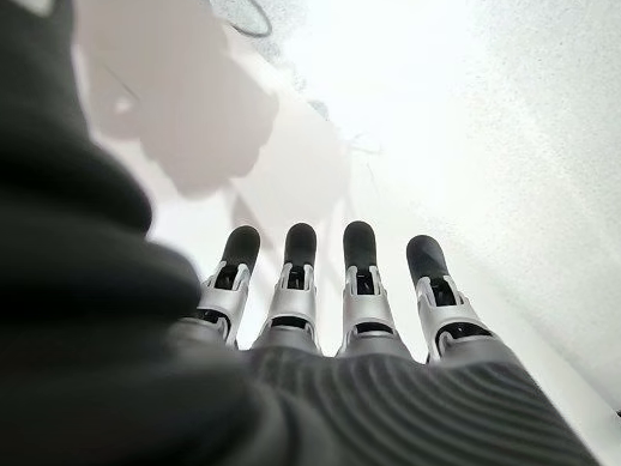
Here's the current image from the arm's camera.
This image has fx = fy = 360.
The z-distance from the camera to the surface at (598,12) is 53.0cm.
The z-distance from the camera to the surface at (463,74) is 58.4cm.
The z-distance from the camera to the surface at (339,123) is 62.3cm.
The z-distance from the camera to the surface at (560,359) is 90.8cm.
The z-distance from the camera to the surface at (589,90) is 59.7cm.
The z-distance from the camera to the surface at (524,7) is 52.9cm.
